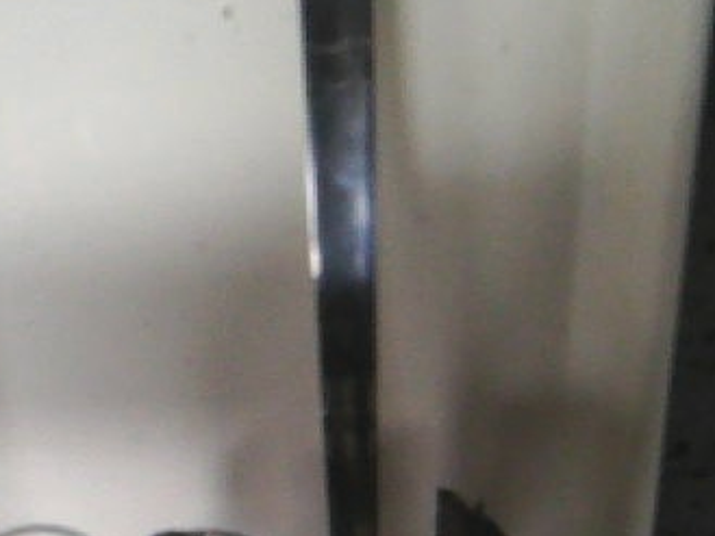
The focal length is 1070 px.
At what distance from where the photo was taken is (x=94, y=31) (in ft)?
0.38

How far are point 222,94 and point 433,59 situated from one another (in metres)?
0.02

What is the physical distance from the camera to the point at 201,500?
5.21 inches

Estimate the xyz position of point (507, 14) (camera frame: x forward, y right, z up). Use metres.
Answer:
(0.111, 0.015, 0.026)

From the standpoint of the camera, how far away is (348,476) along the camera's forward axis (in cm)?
12.6

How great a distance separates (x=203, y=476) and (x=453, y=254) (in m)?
0.04

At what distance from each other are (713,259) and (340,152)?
0.139 feet

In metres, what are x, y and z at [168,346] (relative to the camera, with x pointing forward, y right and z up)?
(0.126, -0.023, -0.009)

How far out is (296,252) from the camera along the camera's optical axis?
0.398 ft

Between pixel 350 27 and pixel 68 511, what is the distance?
0.07 meters

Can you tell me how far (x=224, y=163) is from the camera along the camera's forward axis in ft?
0.39

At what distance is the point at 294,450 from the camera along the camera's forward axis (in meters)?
0.13

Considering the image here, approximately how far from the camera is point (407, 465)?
0.13 meters

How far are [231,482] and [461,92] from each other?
0.06m

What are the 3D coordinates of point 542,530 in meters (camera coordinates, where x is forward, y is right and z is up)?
(0.129, 0.022, -0.032)

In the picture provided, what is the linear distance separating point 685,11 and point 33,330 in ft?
0.27

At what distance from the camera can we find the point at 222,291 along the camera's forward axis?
12.3 centimetres

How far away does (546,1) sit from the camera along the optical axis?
11.1cm
